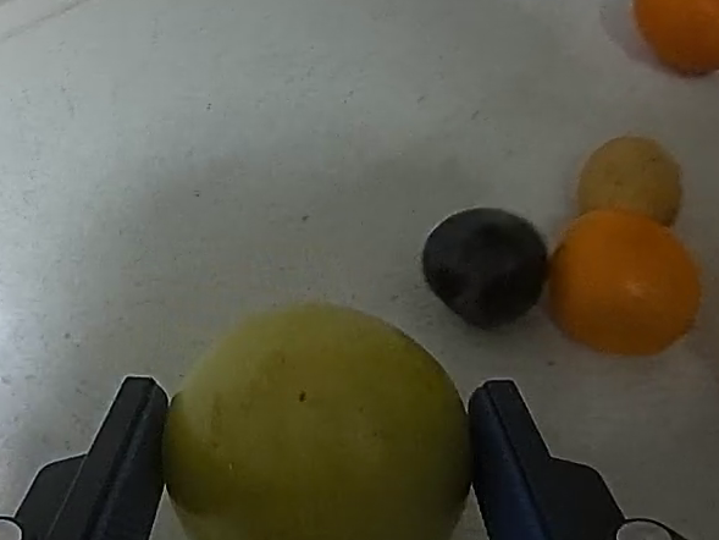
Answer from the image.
To push the orange at (620, 271) off the nearer of the photo's left and right edges, which side of it do I poke, left or right? Answer: left
In a copy of this image mirrored left-to-right, is the large green-yellow fruit at (315, 442) to the left or right of the orange at (620, 271)? Answer: right
To bring the camera into contact with one of the large green-yellow fruit at (315, 442) or the dark round fruit at (485, 260), which needs more travel? Answer: the dark round fruit
If the column index for the dark round fruit at (485, 260) were accidentally copied from the large green-yellow fruit at (315, 442), would it be too large or too small, with columns numbered left to right? Answer: too small
If the frame stays fixed, which way must the picture move to put the dark round fruit at (485, 260) in the centre, right or left? Answer: left
If the two objects were slid sideways until they lined up along the camera's line of sight, which would be blocked from view, the orange at (620, 271) or the large green-yellow fruit at (315, 442)? Answer: the orange
